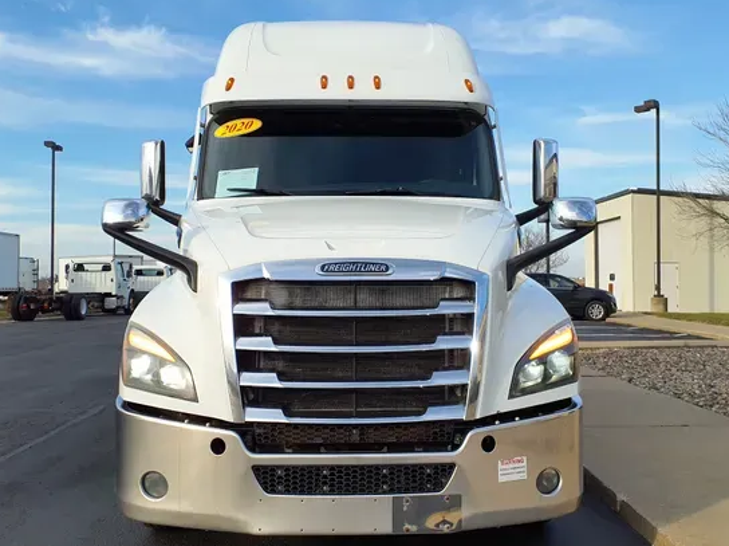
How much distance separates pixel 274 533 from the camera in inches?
137

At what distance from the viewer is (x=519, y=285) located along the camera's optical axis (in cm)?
406

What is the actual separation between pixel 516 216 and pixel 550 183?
327 mm

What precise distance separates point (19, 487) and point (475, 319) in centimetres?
411

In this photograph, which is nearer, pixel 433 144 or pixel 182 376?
pixel 182 376

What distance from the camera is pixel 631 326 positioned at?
21750 mm

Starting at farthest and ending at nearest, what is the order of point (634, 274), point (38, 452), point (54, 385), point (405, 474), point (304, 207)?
point (634, 274), point (54, 385), point (38, 452), point (304, 207), point (405, 474)

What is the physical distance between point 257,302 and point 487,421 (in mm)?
1176

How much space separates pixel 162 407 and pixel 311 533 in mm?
881

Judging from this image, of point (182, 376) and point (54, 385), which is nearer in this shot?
point (182, 376)

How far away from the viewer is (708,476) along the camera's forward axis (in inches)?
221

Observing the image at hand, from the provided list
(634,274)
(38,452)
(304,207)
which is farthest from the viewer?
(634,274)

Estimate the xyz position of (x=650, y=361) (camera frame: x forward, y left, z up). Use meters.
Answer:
(12.86, -4.69, -1.45)

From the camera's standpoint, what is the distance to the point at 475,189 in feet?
16.4

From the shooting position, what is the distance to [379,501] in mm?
3475

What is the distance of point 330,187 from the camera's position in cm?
493

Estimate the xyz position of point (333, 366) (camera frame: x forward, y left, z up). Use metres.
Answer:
(3.62, 0.14, -0.43)

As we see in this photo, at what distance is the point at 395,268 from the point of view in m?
3.60

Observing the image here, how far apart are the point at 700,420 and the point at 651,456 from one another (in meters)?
1.74

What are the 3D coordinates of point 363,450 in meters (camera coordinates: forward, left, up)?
(3.56, 0.00, -0.79)

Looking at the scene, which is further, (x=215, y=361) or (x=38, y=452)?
(x=38, y=452)

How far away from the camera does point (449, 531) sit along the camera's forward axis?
353 cm

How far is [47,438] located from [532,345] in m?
5.75
